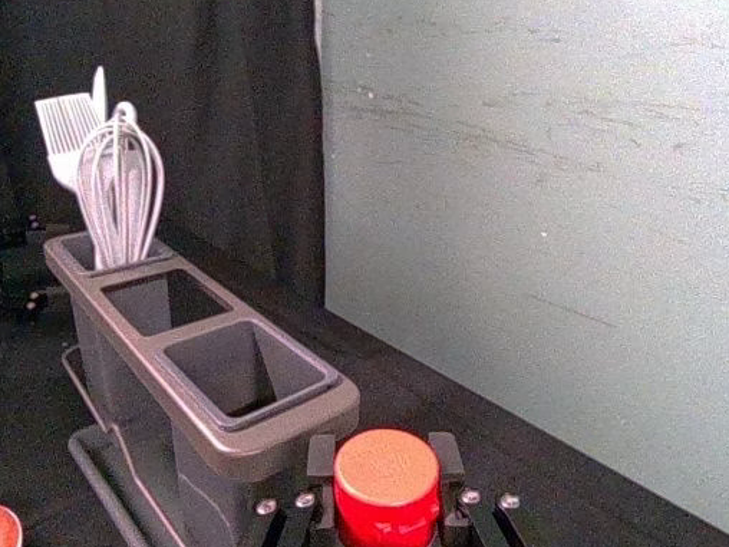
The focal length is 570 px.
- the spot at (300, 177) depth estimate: 38.3 inches
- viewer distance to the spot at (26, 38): 28.8 inches
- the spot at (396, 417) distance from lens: 17.9 inches
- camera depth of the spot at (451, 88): 30.2 inches
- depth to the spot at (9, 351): 19.8 inches
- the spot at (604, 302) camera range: 27.7 inches
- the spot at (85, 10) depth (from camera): 29.7 inches
